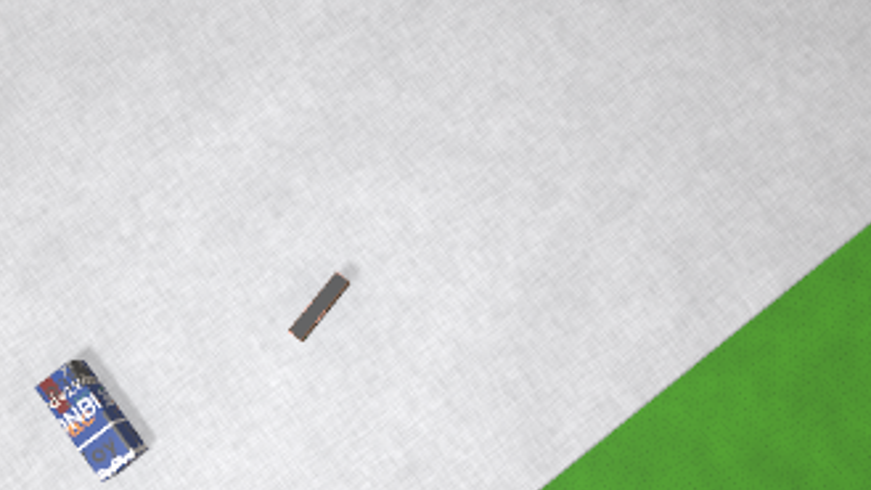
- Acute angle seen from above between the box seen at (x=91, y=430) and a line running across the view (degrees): 51
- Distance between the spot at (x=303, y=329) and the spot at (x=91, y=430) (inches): 6.3
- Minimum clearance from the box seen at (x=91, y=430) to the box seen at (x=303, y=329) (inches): 5.2
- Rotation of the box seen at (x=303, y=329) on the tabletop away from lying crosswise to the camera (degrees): 52
